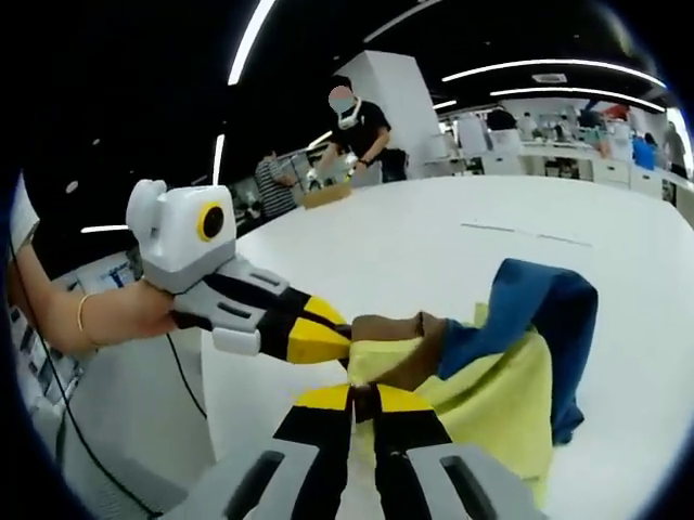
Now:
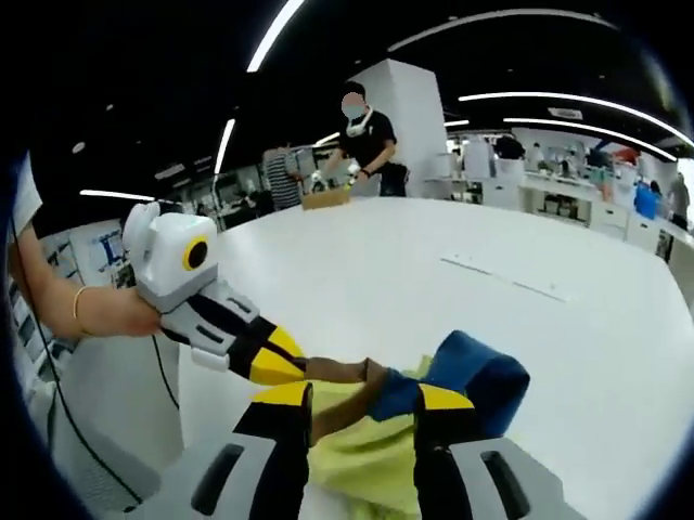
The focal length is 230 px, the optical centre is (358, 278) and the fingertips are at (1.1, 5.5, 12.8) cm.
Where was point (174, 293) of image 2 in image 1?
[188, 267]
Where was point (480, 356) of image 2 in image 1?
[541, 276]
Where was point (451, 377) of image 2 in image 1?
[514, 314]
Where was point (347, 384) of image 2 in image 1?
[402, 341]
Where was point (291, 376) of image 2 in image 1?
[336, 346]
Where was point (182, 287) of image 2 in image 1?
[197, 262]
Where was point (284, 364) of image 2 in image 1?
[327, 333]
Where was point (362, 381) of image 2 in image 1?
[419, 337]
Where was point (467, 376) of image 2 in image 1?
[532, 306]
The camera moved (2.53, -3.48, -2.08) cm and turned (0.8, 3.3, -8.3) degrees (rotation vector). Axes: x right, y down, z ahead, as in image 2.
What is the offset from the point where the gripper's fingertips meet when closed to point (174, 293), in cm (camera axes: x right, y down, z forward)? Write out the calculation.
Match in image 1: (188, 267)
Lens distortion: too large to triangulate
Estimated depth ≈ 13.5 cm
Right of the camera ≈ -14.2 cm
Down from the camera ≈ 1.1 cm
From the fingertips = (right, down, depth) − fingertips = (-14.2, 1.1, 13.5) − (1.1, 5.5, 12.8) = (-15.3, -4.4, 0.7) cm
Is that point where the fingertips would close? no
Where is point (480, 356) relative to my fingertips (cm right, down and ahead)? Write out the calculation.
Match in image 1: (541, 276)
Lens distortion: too large to triangulate
Estimated depth ≈ 14.0 cm
Right of the camera ≈ 8.6 cm
Down from the camera ≈ 5.5 cm
From the fingertips = (right, down, depth) − fingertips = (8.6, 5.5, 14.0) − (1.1, 5.5, 12.8) = (7.5, 0.0, 1.2) cm
Is that point where the fingertips would close? no
